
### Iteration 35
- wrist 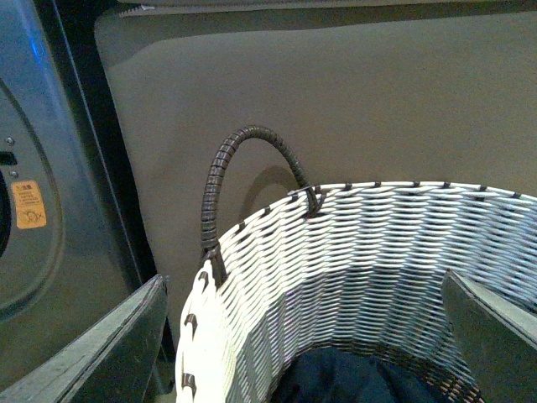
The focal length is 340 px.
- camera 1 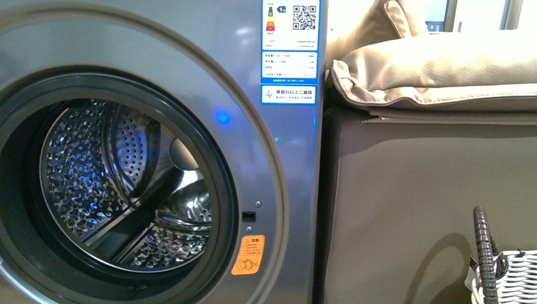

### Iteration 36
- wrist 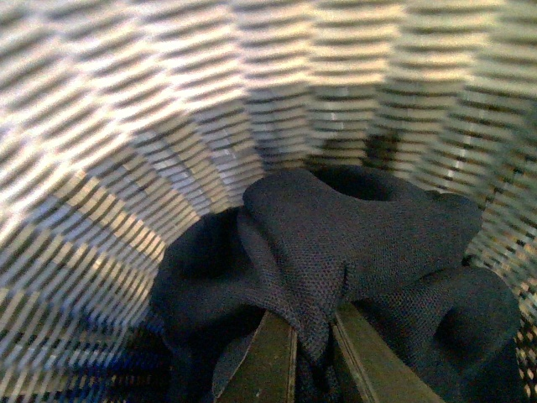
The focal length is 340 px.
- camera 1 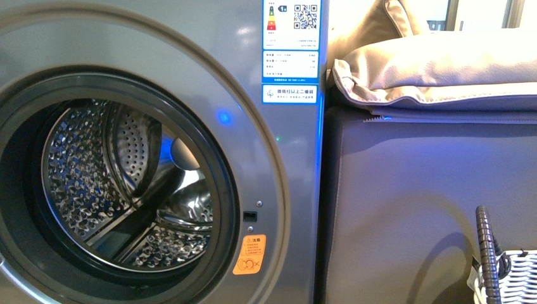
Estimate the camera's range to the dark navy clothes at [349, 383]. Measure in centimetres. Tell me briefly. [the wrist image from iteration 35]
That's 43.6 cm.
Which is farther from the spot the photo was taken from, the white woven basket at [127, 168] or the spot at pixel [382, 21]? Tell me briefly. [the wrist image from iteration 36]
It's the white woven basket at [127, 168].
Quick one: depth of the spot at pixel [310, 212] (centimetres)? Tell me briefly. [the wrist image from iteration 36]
It's 9.7 cm away.
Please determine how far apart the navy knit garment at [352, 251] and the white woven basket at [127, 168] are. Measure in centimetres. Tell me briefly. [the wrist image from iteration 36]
roughly 13.0 cm
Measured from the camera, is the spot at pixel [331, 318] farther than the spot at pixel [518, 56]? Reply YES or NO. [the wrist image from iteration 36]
NO.
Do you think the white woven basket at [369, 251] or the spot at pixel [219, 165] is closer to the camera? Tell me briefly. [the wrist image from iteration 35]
The spot at pixel [219, 165] is closer.
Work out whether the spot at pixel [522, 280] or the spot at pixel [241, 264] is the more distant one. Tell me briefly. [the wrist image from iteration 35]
The spot at pixel [522, 280] is further away.
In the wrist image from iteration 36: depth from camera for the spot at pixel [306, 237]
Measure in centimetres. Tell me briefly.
8.8 cm or so.
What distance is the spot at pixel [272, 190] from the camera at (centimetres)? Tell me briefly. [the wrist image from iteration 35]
37.5 cm or so.
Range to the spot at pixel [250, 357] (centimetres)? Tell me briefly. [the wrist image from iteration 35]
Estimated at 34.1 cm.
